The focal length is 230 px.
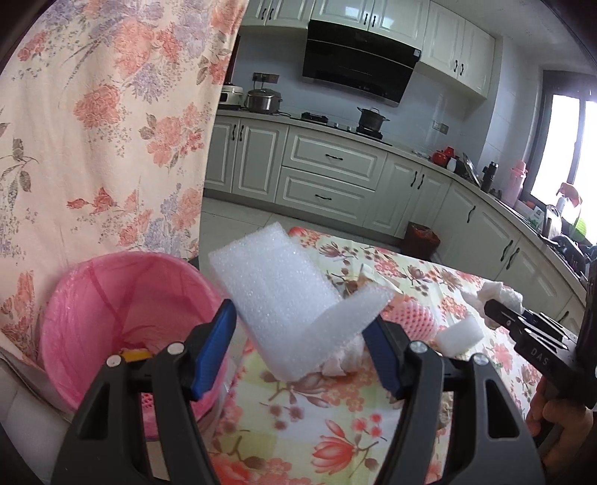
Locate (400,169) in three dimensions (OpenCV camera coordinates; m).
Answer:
(0.770, -0.570, 1.534)

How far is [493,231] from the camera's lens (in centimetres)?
93.8

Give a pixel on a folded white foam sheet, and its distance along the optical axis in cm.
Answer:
[284,299], 11.1 cm

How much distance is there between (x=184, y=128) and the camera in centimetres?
43.8

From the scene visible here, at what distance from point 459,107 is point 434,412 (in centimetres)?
260.2

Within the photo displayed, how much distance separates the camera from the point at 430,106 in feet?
5.362

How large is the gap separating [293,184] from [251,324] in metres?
1.718

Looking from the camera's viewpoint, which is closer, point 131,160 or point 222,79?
point 131,160

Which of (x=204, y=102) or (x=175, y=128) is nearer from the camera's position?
(x=175, y=128)

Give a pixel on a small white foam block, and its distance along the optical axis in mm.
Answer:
(457, 334), 301 mm

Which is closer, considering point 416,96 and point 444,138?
point 416,96

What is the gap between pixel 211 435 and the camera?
17.8cm

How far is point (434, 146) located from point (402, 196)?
81.8 cm

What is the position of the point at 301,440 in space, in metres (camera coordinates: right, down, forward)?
(0.005, 0.217, 0.189)

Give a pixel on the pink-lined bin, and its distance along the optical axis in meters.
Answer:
(123, 313), 0.291 meters

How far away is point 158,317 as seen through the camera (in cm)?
32.3

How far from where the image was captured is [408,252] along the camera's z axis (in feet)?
5.475

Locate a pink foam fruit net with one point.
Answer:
(410,317)

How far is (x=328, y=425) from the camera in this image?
0.685ft

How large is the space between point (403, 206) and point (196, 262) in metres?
1.560

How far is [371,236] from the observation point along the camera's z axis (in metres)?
1.868
